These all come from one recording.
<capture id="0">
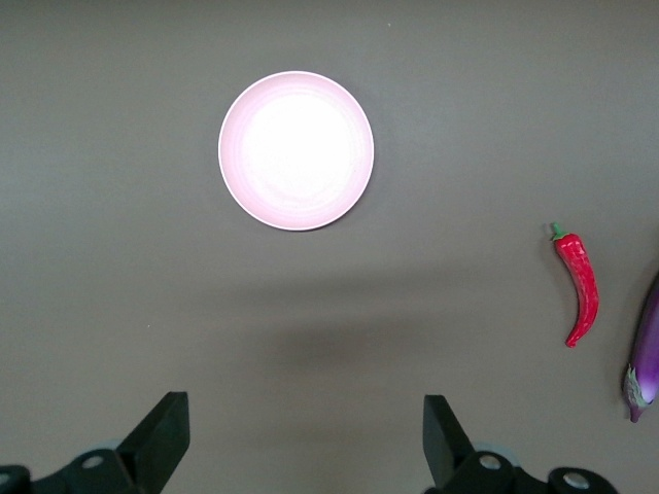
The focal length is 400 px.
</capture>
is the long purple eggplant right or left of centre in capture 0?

right

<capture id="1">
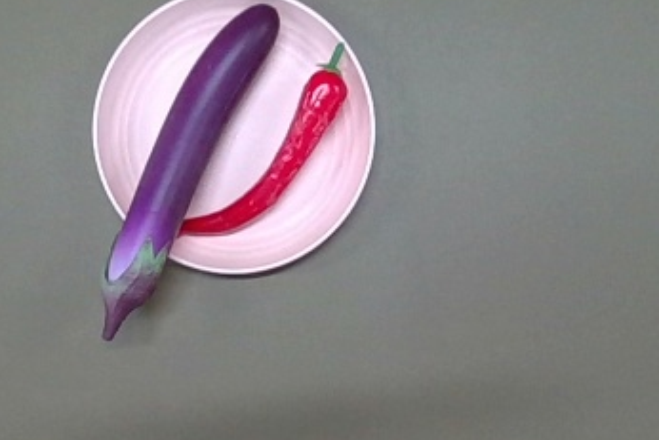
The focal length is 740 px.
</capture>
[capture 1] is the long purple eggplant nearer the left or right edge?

left

